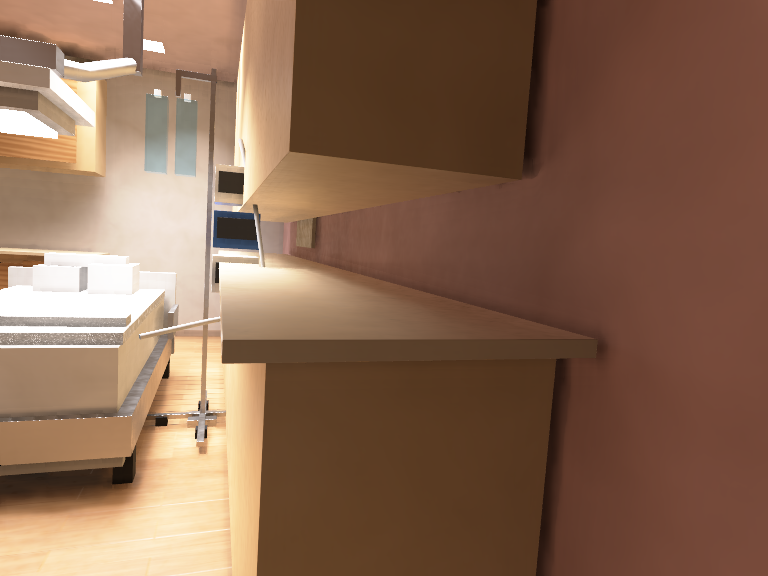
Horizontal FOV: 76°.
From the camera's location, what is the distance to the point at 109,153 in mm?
5599

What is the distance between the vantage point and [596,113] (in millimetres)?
1104

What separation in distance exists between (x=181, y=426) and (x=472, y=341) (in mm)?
2842

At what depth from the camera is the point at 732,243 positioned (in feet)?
2.632

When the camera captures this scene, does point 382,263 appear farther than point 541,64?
Yes

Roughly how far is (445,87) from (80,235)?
5679 mm

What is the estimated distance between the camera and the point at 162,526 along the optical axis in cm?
211.5

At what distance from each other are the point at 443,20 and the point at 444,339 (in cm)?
77.2

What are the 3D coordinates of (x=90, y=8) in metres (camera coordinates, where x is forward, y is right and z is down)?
(4.180, -2.487, -2.369)

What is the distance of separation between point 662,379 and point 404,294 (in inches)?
37.54

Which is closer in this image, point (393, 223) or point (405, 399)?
point (405, 399)

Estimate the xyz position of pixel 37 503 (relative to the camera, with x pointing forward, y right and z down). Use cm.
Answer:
(222.9, -156.6, 97.4)

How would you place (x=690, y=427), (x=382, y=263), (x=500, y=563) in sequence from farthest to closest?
(x=382, y=263) → (x=500, y=563) → (x=690, y=427)

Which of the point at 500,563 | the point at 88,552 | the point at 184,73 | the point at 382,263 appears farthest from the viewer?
the point at 184,73

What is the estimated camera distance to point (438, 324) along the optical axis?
110.0cm

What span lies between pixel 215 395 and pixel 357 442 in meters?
3.209

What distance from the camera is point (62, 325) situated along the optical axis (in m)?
2.427

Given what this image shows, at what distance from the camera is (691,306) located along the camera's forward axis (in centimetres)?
86.8

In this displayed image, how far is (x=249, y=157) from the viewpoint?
2570 mm

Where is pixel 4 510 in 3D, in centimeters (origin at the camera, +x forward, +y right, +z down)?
(215.8, -166.1, 97.4)

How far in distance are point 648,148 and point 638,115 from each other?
78 mm

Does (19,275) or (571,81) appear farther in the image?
(19,275)

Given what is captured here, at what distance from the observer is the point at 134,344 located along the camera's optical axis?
2.800 meters
